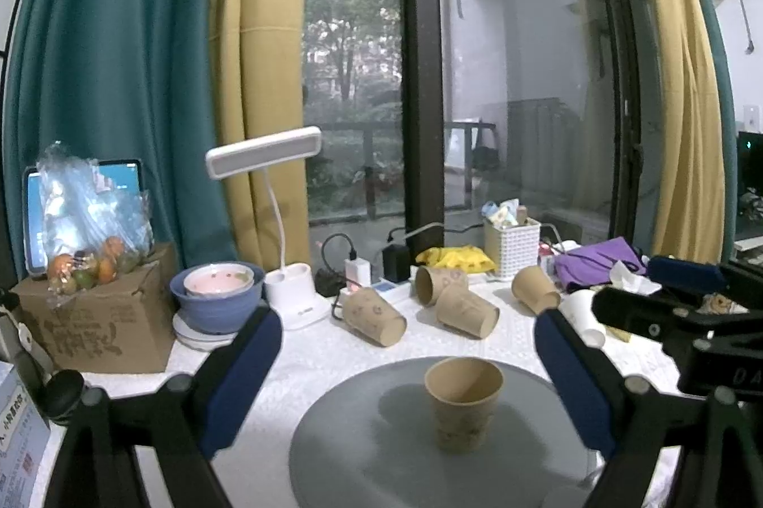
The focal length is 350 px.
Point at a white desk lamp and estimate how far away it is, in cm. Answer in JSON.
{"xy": [292, 296], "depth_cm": 57.7}
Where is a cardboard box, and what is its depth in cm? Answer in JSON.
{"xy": [117, 327], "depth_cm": 33.2}
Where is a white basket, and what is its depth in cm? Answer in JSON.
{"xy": [512, 248], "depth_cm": 68.9}
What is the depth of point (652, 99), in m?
1.055
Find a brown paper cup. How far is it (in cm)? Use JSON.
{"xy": [462, 385], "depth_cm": 31.9}
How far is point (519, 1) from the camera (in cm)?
83.2
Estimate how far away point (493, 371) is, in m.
0.300
